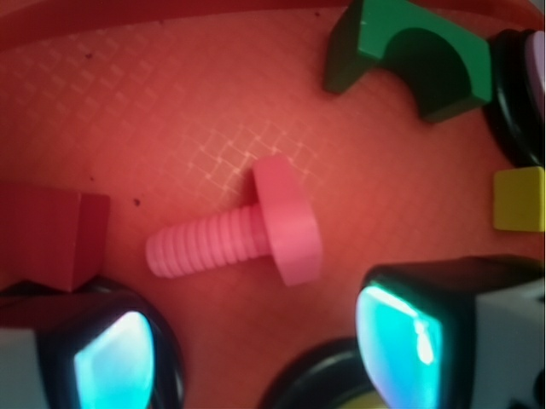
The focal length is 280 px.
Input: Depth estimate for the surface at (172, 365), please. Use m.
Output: Its depth is about 0.100 metres.
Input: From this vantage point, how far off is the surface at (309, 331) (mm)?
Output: Roughly 118 millimetres from the viewpoint.
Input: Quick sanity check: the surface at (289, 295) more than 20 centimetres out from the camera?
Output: no
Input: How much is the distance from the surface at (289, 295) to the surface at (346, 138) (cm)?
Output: About 7.1 centimetres.
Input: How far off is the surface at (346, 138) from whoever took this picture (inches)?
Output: Maybe 4.8 inches.
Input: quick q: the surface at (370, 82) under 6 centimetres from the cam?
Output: no
